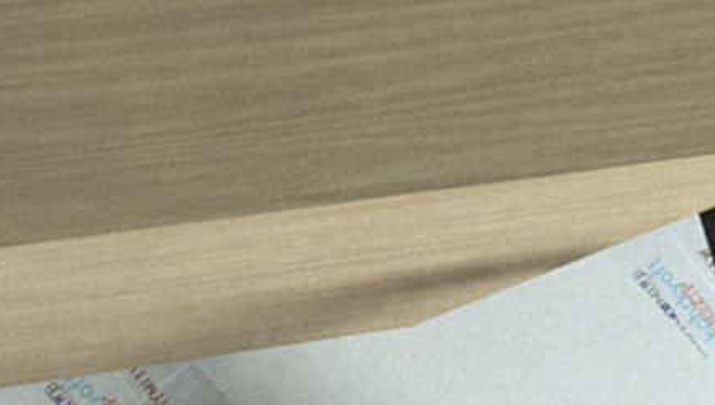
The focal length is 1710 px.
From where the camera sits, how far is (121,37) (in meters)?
0.459

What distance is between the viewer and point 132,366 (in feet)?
3.509

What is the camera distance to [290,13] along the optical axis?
469 millimetres

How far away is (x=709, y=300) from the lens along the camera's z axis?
1.178 meters

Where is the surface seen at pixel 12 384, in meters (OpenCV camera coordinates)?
(-0.213, 0.112, 1.056)

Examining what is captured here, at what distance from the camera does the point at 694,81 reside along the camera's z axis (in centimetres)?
48.9

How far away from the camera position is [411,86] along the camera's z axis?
18.61 inches

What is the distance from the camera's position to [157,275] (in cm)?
57.1

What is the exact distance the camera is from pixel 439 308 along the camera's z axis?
98.7 cm

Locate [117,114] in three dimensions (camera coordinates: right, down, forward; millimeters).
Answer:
(-64, -23, 456)

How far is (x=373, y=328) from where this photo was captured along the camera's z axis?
1079 millimetres
